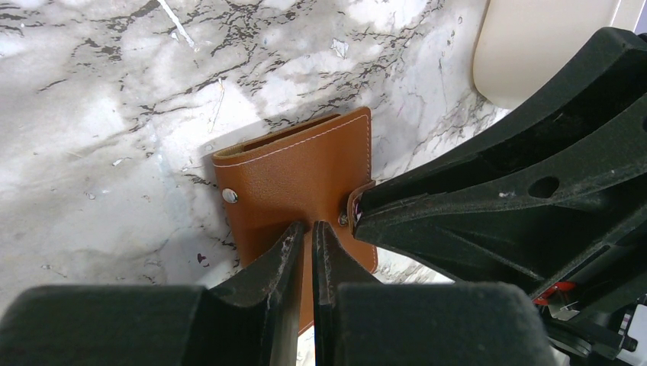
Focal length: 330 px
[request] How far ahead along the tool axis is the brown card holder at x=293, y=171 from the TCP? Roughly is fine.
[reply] 14 millimetres
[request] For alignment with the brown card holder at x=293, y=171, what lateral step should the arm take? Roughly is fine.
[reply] left 7 millimetres
